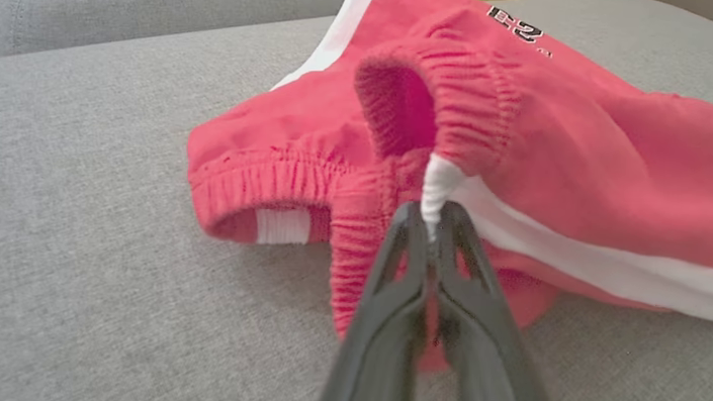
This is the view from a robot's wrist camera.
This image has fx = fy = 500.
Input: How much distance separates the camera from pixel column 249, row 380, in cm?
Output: 15.4
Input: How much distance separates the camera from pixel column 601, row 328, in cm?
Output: 17.6
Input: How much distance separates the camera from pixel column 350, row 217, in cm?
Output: 13.5
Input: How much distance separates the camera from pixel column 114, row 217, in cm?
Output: 19.6
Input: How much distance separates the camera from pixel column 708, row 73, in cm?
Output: 36.3
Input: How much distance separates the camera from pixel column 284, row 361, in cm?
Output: 15.9
